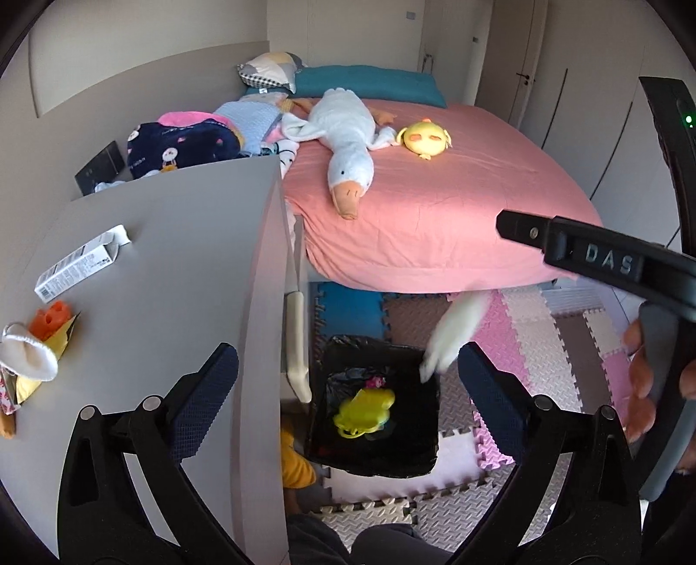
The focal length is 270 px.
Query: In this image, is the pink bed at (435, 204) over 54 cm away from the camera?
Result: yes
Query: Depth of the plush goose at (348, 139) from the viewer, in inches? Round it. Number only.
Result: 32
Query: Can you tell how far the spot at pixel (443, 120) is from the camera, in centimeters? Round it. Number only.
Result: 134
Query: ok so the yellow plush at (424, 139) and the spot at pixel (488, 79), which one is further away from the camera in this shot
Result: spot at pixel (488, 79)
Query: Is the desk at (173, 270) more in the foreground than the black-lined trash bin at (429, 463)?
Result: yes
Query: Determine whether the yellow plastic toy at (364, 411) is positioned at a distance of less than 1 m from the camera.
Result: yes
